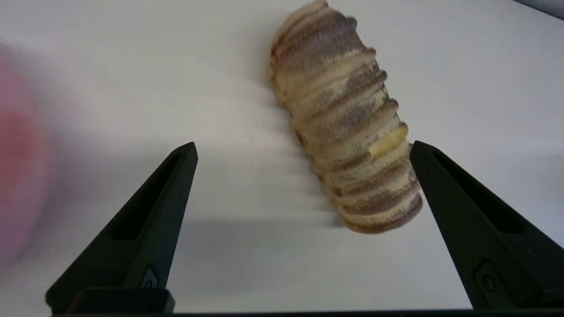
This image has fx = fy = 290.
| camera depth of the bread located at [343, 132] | 163 mm |
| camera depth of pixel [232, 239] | 182 mm |
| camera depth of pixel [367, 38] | 221 mm |
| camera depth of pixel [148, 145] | 165 mm |
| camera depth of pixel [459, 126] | 258 mm |
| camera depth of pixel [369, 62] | 168 mm |
